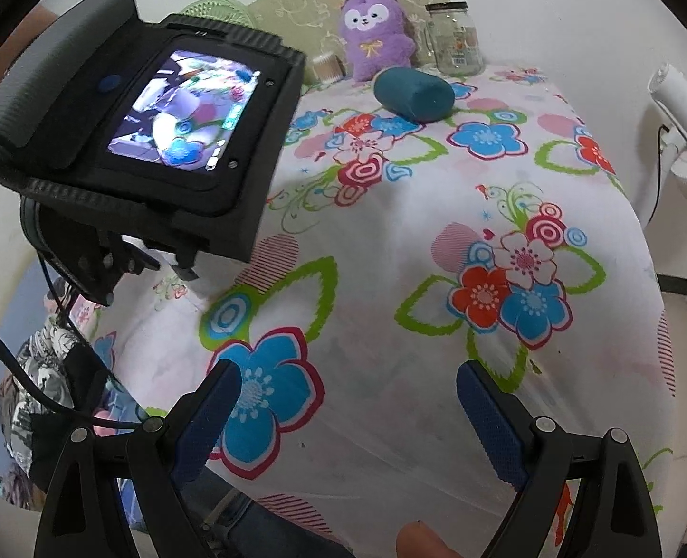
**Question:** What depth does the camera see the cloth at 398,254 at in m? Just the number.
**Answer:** 0.181

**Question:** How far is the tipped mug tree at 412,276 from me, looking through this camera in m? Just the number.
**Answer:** No tipped mug tree in this image

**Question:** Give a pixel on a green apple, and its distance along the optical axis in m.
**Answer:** Not in frame

